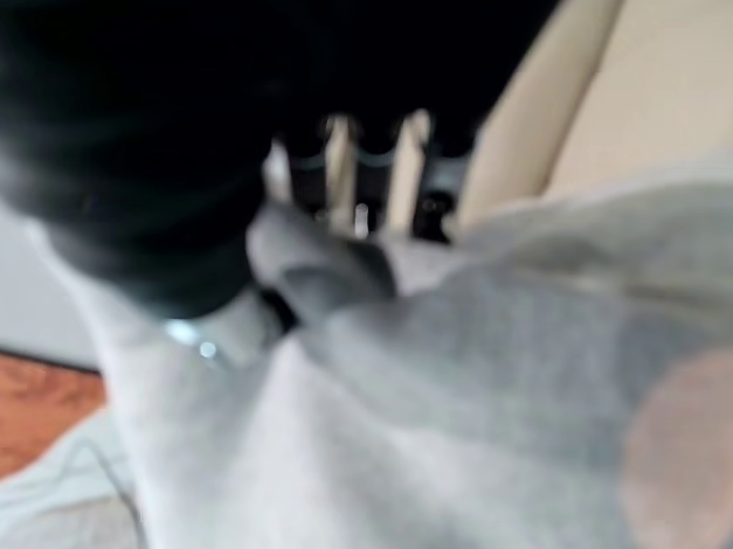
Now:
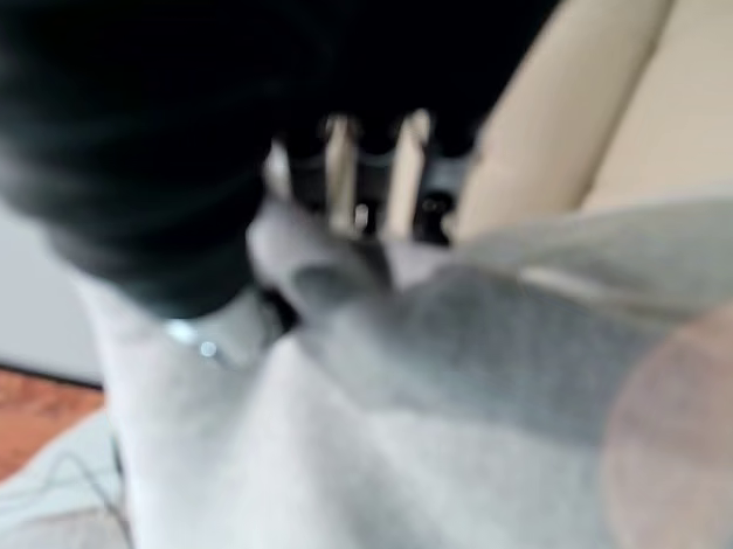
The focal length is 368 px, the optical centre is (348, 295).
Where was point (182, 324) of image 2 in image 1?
on the gripper
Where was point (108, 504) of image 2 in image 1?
[121, 492]
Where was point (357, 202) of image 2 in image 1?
on the gripper
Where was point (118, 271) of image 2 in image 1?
on the gripper
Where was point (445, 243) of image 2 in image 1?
on the gripper
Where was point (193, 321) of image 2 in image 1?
on the gripper
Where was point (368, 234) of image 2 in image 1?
on the gripper
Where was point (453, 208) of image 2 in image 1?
on the gripper
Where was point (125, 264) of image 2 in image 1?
on the gripper
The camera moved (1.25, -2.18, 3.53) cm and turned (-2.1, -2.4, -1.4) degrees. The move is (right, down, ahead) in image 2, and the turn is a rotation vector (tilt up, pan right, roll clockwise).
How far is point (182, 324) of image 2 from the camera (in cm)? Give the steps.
Match in image 1: it moves with the camera, so can't triangulate
Estimated depth ≈ 8.0 cm
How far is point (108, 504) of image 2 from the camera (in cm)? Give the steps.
Match in image 1: (121, 492)
Lens distortion: small
Without the rotation = (121, 492) rotated by (2.1, 2.4, 1.4) degrees = (141, 465)
Parallax in y = 465 - 504 = -39 px
Pixels from centre = 465 - 295 = 170 px
Depth = (focal length * move down - pixels from centre * move ahead) / parallax = (368 * (-2.18) - 170 * 3.53) / (-39) = (-802.24 - 600.1) / (-39) = -1402.34 / (-39) = 36.0 cm
